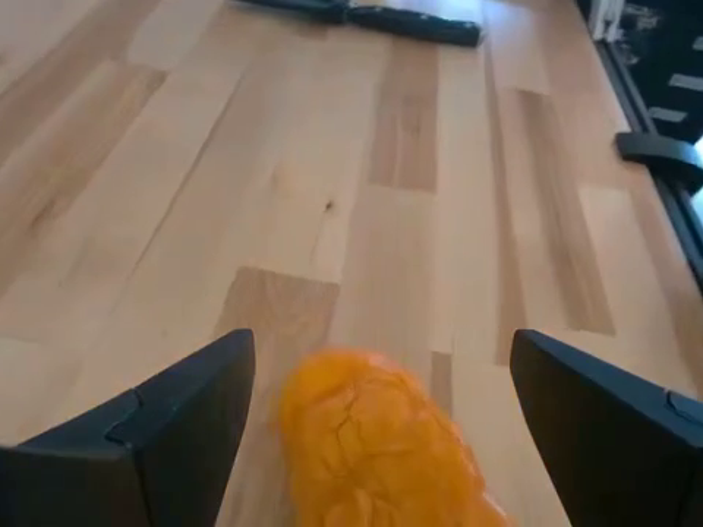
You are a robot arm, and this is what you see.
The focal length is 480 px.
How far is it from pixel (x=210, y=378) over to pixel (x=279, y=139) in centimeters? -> Approximately 22.1 cm
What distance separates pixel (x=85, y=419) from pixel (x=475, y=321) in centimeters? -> Approximately 17.8 cm
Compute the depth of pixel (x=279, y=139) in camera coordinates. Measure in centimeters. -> Approximately 27.8 cm
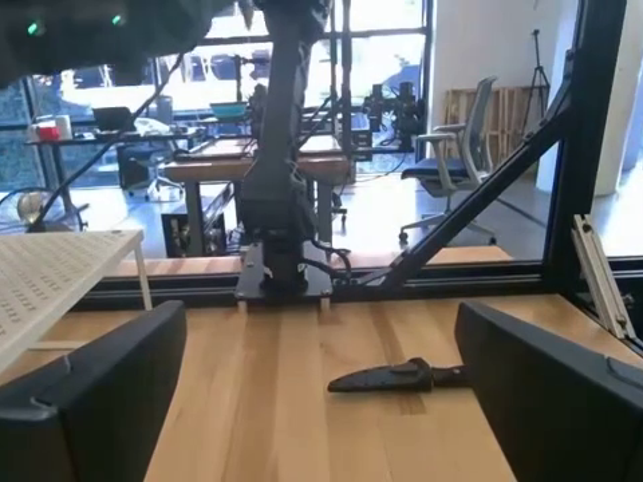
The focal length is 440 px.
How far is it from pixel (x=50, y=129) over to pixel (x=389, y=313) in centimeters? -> Approximately 412.5 cm
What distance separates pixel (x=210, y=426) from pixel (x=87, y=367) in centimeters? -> Approximately 33.4 cm
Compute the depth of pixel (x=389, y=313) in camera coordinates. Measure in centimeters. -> Approximately 54.5 cm
